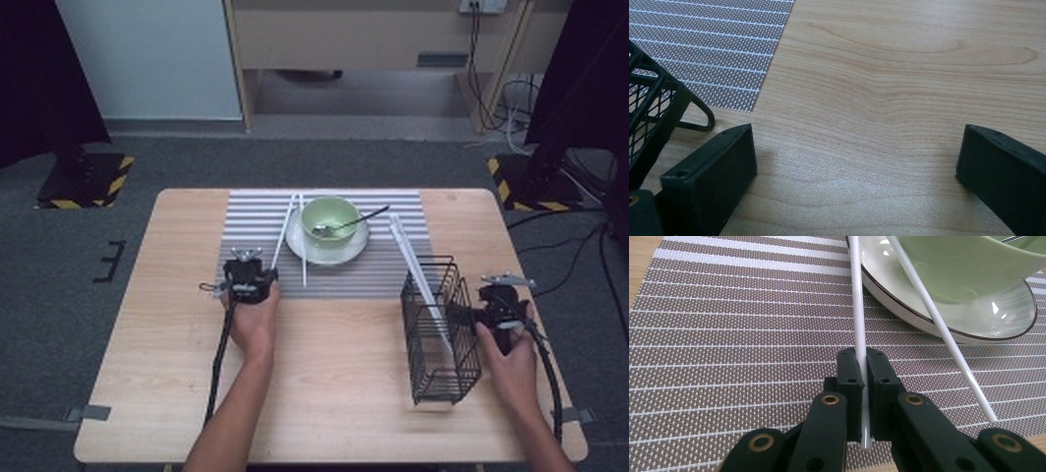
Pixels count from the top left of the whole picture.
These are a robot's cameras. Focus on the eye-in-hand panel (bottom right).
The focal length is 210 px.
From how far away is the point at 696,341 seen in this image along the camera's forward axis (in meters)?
0.125

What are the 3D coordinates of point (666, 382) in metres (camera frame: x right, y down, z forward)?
(-0.088, 0.015, 0.109)

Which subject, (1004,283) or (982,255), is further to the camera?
(1004,283)

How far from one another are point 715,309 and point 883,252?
0.530ft

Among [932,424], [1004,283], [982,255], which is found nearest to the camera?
[932,424]

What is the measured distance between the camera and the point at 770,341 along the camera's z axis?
13.8 cm

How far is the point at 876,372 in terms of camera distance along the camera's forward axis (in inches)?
3.33

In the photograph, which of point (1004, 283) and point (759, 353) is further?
point (1004, 283)

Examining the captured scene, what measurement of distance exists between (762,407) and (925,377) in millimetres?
111

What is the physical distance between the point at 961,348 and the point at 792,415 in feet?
0.484

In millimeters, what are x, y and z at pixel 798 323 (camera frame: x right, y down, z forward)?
(-27, -21, 151)

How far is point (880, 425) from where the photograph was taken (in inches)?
3.17

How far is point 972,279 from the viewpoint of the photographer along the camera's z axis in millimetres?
148

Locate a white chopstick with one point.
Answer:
(857,309)

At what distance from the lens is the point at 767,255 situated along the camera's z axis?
0.181 m

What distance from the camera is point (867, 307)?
0.579 ft

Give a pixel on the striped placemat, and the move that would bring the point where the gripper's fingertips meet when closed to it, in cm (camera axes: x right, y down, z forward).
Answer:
(728, 334), offset (-7.9, -1.8, 2.0)

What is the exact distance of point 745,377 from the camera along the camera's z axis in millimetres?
121

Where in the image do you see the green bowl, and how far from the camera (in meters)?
(968, 265), 0.139 meters

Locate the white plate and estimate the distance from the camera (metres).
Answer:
[973,328], 0.179 metres

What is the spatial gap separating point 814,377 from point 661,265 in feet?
0.440
